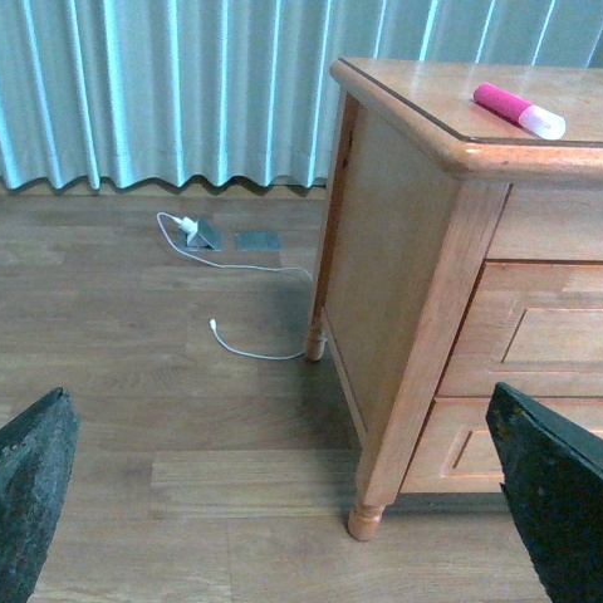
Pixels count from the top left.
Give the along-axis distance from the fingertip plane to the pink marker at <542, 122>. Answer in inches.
11.5 inches.
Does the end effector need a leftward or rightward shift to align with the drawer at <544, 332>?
Right.
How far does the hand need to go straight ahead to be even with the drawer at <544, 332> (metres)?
0.301 metres.
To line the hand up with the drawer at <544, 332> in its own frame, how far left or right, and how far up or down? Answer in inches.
Right by 11.0 inches, then down by 6.8 inches.
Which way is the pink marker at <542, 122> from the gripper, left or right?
Right.
